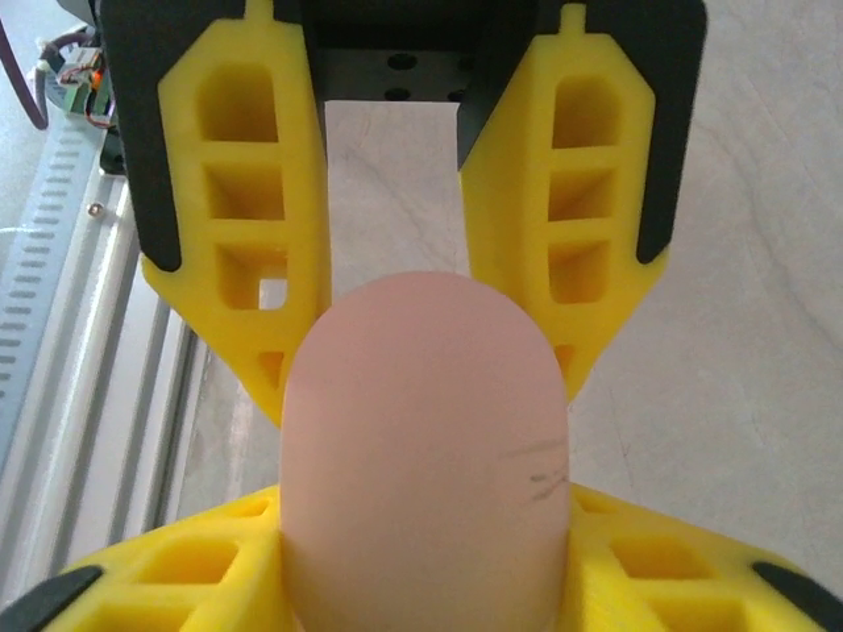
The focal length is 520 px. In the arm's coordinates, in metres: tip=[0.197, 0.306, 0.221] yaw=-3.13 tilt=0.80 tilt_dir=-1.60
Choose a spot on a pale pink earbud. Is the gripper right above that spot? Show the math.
Pale pink earbud: at (426, 440)
Going straight down, the gripper lands at: (423, 512)
Offset right in the picture ~ -0.001 m
Offset up in the picture ~ 0.010 m
Picture right, in the arm's axes = (cos(yaw), sin(yaw)) = (cos(-3.13), sin(-3.13)) = (-1.000, -0.012)
Picture up, in the arm's axes = (-sin(yaw), cos(yaw)) = (0.012, -1.000)
Move = offset right * picture right + offset up * picture up = -0.001 * (-1.000, -0.012) + 0.010 * (0.012, -1.000) = (0.001, -0.010) m
Goal = tip + move = (0.197, 0.306) + (0.001, -0.010) = (0.198, 0.296) m
Length of the move = sqrt(0.001**2 + (-0.010)**2) = 0.010 m
Lined up (within 0.02 m)? 0.010 < 0.02, so yes
